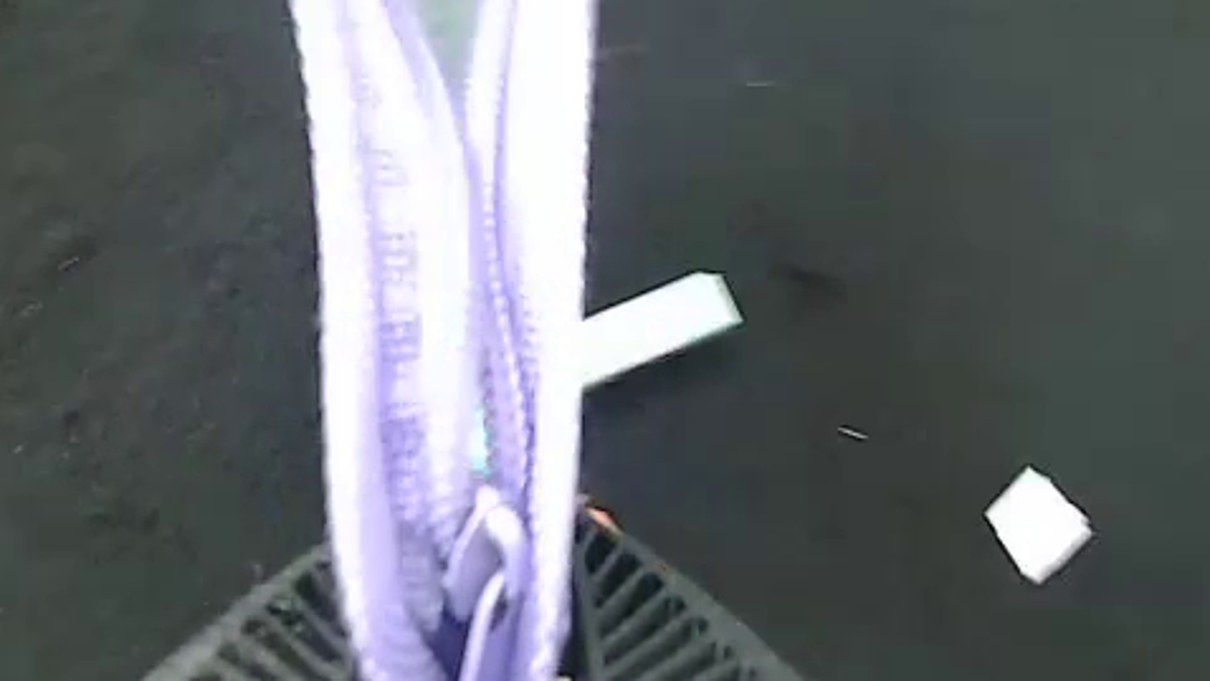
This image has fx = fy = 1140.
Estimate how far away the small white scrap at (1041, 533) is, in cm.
31.3
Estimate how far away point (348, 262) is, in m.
0.100
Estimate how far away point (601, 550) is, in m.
0.123
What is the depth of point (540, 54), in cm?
10.7
